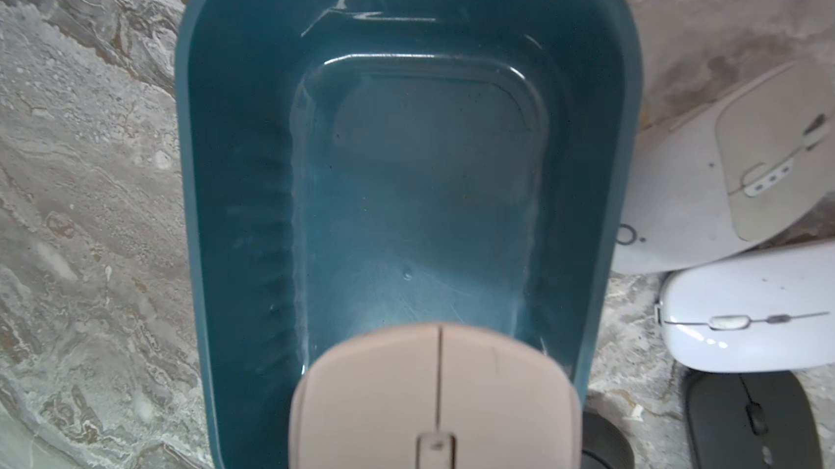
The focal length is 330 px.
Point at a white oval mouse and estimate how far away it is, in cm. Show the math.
Location: (812, 304)
Opposite edges: (782, 248), (801, 368)
Apparent size = √((801 - 782)² + (368 - 248)²) = 121 px
True size ≈ 5.9 cm
Depth = focal length × true size / apparent size = 330 × 5.9 / 121 = 16.1 cm
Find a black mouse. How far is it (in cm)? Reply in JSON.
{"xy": [749, 416], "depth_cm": 17.3}
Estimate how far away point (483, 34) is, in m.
0.154
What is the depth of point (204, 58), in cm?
12.1
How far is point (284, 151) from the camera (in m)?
0.170
